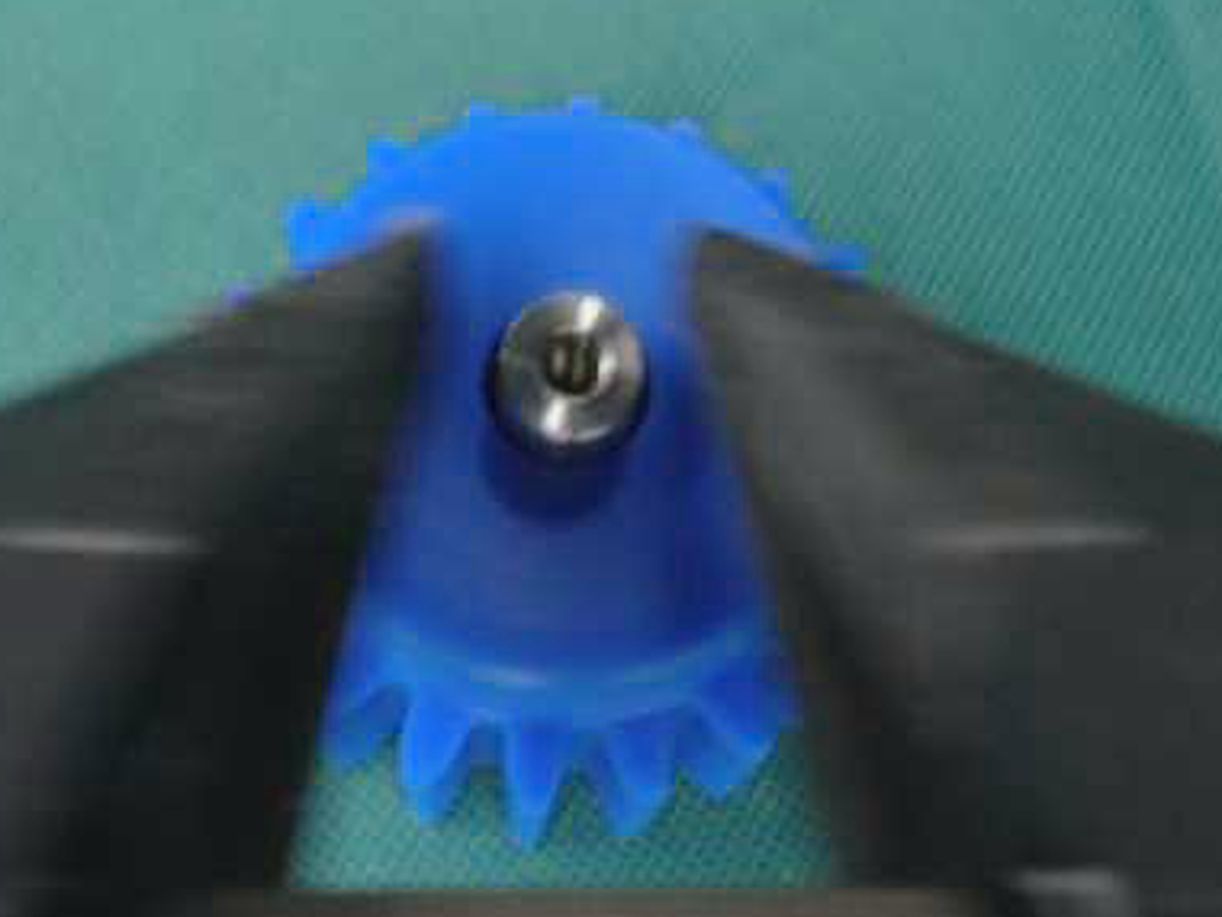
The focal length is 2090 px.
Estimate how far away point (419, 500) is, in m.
0.17
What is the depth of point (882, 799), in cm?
11.6
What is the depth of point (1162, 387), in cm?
21.9
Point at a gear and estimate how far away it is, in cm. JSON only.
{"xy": [561, 619], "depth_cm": 16.3}
